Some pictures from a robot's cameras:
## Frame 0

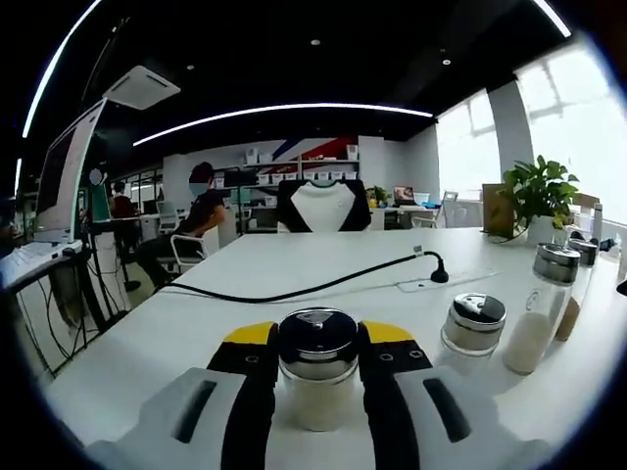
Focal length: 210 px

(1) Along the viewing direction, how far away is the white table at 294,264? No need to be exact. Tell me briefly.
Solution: I'd say 0.49 metres.
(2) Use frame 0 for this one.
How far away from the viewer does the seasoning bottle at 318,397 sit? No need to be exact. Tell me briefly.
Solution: Its depth is about 0.09 metres.
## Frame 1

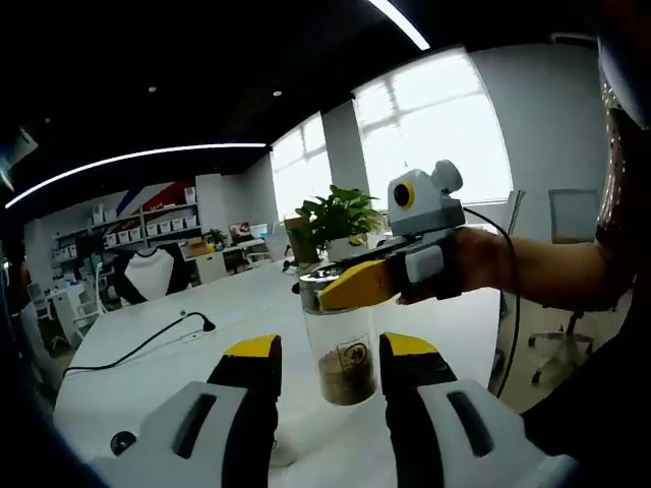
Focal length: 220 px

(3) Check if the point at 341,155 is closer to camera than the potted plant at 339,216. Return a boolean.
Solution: False
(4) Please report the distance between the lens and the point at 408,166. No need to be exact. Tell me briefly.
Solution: Close to 2.27 metres.
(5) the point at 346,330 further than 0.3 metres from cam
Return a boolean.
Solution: False
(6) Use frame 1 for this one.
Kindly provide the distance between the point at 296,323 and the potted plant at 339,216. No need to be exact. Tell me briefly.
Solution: The distance is about 0.55 metres.
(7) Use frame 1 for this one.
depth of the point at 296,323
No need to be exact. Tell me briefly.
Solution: 0.50 metres.
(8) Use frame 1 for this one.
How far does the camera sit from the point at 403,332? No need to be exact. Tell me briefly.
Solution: Approximately 0.38 metres.
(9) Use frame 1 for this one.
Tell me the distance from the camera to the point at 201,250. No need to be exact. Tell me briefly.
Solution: That's 2.60 metres.
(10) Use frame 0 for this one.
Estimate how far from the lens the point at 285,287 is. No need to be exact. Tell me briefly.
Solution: Roughly 0.36 metres.
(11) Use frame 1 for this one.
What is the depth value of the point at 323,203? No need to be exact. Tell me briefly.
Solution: 0.98 metres, roughly.
